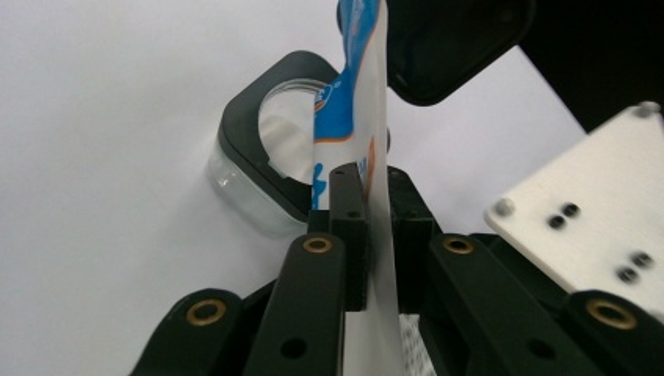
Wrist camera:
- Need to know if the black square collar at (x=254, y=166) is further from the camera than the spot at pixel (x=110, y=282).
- No
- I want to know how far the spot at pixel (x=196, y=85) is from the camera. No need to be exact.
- 233mm
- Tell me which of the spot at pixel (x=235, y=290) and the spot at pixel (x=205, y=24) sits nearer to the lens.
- The spot at pixel (x=235, y=290)
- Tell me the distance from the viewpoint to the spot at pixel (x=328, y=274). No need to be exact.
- 64mm
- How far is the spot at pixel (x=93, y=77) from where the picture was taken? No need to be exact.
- 207mm
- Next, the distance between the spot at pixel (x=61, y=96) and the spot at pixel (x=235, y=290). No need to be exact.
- 154mm
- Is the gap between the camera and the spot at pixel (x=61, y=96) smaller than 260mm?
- Yes
